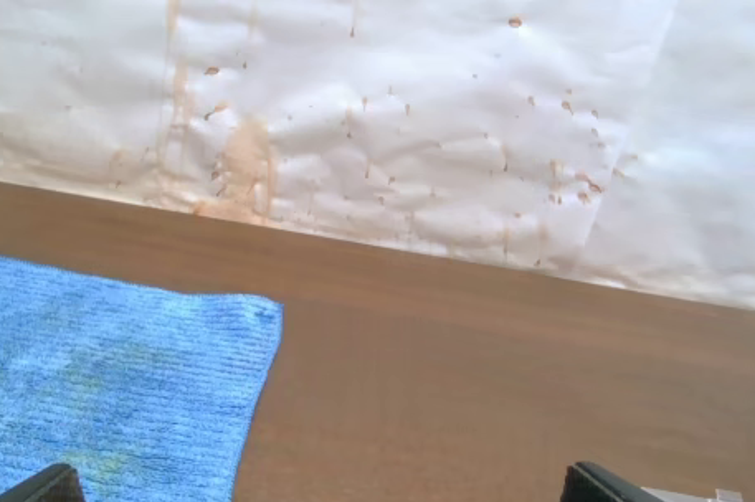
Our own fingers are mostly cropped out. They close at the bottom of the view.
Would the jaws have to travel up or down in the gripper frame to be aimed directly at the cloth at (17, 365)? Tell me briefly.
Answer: You'd move down.
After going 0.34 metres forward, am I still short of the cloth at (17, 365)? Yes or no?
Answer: No
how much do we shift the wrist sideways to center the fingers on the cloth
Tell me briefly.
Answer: Around 0.211 metres left.
